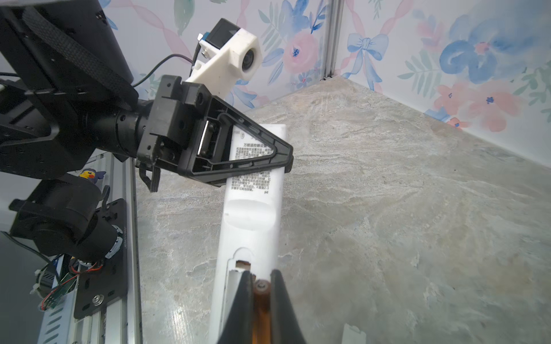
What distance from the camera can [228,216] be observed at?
157 millimetres

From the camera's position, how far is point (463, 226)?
299mm

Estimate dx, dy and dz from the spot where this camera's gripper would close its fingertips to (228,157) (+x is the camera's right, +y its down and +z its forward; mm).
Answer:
(-28, -62, 77)

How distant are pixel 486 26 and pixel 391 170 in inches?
12.29

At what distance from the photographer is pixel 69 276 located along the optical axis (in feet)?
1.038

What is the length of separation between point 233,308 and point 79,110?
20.7 centimetres

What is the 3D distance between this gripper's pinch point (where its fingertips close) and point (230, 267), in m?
0.059

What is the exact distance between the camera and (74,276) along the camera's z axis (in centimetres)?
31.1

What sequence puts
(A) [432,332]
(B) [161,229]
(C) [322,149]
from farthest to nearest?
(C) [322,149]
(B) [161,229]
(A) [432,332]

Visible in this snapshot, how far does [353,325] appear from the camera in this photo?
9.37 inches

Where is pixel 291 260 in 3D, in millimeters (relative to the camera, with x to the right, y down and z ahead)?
(47, 128, 299)

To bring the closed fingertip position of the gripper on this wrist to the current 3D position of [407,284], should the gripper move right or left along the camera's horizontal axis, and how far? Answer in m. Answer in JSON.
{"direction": "right", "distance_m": 0.199}

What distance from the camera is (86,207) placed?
279mm

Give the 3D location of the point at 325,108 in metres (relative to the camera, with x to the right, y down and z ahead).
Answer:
(0.189, -0.174, 0.563)

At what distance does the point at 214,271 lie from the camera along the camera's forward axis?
0.303 metres

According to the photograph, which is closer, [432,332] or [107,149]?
[107,149]

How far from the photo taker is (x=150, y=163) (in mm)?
136

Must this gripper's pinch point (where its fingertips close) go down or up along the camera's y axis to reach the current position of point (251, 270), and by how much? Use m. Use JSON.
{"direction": "down", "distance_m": 0.018}

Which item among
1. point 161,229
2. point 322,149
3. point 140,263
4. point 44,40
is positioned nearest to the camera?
point 44,40

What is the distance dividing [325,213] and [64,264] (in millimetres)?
457

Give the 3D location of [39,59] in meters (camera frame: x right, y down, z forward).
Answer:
(-0.151, -0.073, 0.131)

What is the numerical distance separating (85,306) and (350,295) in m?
0.382

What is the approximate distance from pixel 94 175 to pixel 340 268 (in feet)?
1.849

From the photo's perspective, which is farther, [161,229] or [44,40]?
[161,229]

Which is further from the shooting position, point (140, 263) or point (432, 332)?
point (140, 263)

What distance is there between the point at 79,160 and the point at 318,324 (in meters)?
0.319

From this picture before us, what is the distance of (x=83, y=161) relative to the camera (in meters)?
0.189
